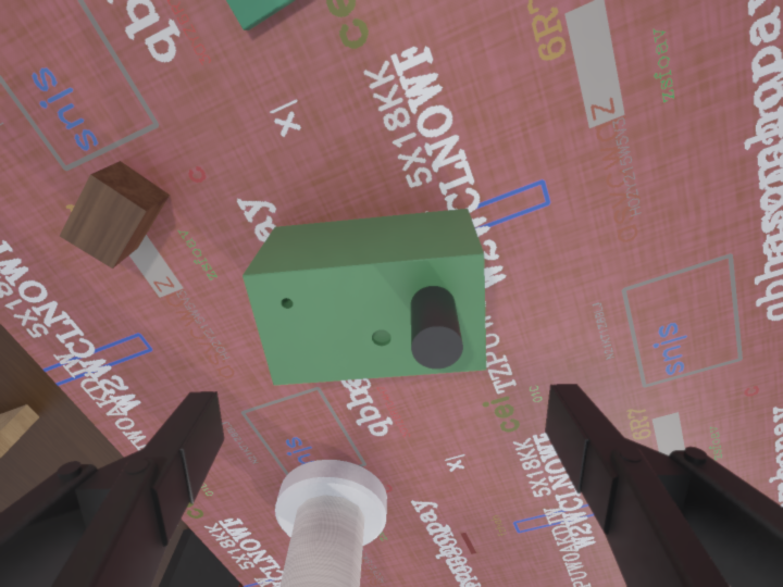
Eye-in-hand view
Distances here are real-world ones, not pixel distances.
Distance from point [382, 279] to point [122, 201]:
0.146m
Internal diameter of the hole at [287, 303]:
0.006m
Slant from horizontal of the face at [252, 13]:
1°
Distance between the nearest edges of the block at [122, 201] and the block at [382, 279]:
0.063m
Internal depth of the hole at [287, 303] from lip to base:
0.006m
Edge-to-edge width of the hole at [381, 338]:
0.010m
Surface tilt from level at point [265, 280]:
0°
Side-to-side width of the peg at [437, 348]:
0.022m
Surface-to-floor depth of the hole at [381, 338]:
0.003m
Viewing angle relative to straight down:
28°
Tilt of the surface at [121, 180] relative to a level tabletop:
90°
